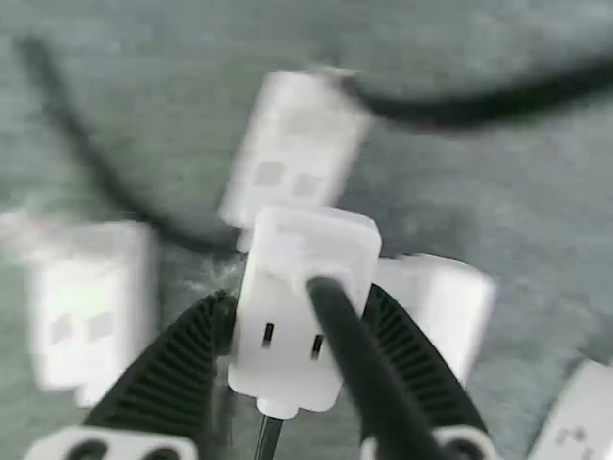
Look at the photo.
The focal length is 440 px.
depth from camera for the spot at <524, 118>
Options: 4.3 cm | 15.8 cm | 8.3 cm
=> 15.8 cm
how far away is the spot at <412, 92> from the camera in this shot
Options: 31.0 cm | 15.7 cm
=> 15.7 cm
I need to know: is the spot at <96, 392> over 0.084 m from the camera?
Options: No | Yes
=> Yes
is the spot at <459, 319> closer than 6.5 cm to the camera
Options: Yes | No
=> No
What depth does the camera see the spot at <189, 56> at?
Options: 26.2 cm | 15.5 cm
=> 15.5 cm
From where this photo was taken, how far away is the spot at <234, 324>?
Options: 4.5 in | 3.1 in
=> 4.5 in
